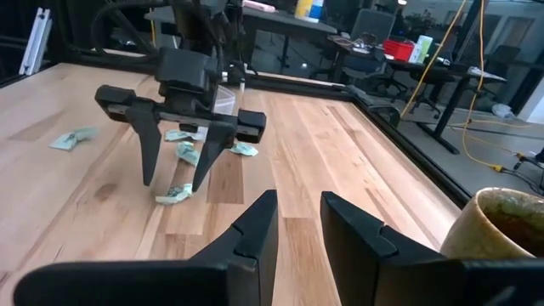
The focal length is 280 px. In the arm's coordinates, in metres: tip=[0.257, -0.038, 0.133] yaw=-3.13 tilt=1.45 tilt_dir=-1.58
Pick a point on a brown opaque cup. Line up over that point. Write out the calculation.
Brown opaque cup: at (495, 232)
Going straight down, the gripper lands: below the picture
Gap right in the picture: about 0.141 m
Gap up in the picture: about 0.047 m
Picture right, in the arm's axes = (cos(yaw), sin(yaw)) = (cos(-3.13), sin(-3.13)) = (-1.000, -0.012)
Picture up, in the arm's axes = (-sin(yaw), cos(yaw)) = (0.012, -1.000)
Move = gap right * picture right + gap up * picture up = 0.141 * (-1.000, -0.012) + 0.047 * (0.012, -1.000) = (-0.140, -0.049) m
Target = tip + move = (0.257, -0.038) + (-0.140, -0.049) = (0.117, -0.087) m
Distance to move = sqrt((-0.140)^2 + (-0.049)^2) = 0.148 m
Lined up already (within 0.02 m)? 0.148 >= 0.02, so no
